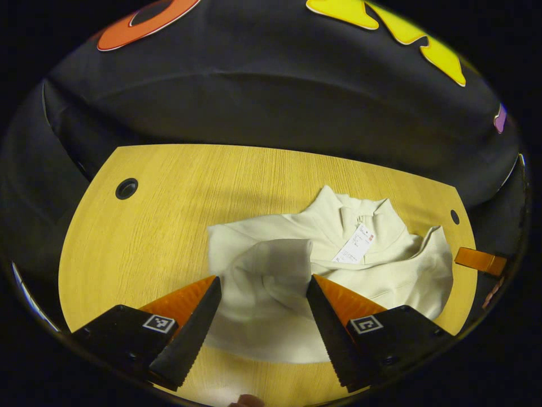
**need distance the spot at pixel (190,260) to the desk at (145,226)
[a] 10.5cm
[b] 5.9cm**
a

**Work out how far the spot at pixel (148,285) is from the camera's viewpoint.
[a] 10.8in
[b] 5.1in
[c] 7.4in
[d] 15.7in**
c

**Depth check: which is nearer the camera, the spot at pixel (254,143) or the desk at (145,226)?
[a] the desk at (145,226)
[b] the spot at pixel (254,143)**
a

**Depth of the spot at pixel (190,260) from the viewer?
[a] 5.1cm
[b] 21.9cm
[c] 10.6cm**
b

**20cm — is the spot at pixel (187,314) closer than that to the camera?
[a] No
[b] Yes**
b

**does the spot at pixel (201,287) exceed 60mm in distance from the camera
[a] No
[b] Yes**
b

